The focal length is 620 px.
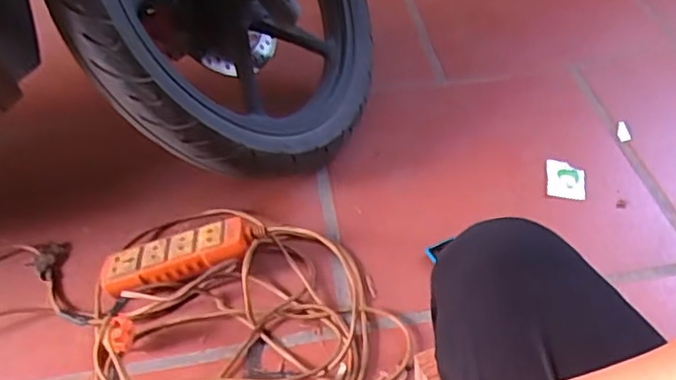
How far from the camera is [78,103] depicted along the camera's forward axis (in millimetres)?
1007

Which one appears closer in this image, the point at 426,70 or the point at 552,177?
the point at 552,177

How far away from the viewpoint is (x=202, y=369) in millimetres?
787

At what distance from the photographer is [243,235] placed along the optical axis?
831 millimetres

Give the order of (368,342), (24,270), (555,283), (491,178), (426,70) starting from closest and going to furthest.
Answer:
1. (555,283)
2. (368,342)
3. (24,270)
4. (491,178)
5. (426,70)

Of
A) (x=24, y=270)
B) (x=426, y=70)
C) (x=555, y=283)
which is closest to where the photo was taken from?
(x=555, y=283)

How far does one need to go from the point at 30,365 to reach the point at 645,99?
1054 mm

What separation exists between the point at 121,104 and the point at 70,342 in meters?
0.30

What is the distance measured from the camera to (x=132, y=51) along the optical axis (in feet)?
2.52

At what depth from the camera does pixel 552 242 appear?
0.42 metres

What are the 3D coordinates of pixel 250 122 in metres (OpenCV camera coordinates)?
(-0.116, -0.091, 0.901)

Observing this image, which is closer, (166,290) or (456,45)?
(166,290)

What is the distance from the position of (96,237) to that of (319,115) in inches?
14.57

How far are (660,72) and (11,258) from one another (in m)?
1.14

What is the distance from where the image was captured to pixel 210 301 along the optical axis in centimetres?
84.7

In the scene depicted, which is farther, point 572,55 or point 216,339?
point 572,55

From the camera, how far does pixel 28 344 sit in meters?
0.83

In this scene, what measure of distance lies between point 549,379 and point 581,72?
963mm

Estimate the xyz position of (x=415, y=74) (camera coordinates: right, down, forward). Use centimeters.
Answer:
(15.2, -22.1, 120.6)

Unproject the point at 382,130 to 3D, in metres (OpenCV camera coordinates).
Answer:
(0.082, -0.103, 1.103)

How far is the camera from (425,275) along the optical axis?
0.87 metres

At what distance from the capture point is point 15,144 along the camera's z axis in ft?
3.31

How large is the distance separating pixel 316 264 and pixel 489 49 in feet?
2.06
